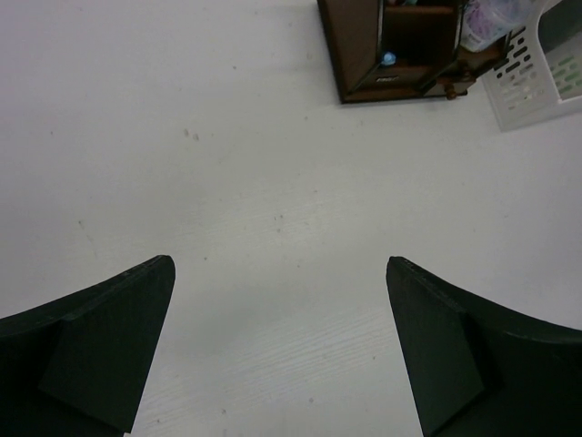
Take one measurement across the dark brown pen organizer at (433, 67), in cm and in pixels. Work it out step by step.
Actual span ~ 21.0 cm
Opposite edges: (329, 51), (506, 51)
Apparent span = 506 - 329 = 177 px
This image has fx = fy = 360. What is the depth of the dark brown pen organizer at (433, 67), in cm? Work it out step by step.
Distance from the camera = focal length * actual span / apparent span = 360 * 21.0 / 177 = 42.7 cm
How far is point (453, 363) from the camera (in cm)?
8.8
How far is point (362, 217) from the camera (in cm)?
43.0
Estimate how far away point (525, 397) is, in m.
0.063
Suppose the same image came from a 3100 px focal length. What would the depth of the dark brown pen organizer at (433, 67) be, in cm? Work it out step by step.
Distance from the camera = focal length * actual span / apparent span = 3100 * 21.0 / 177 = 367.8 cm
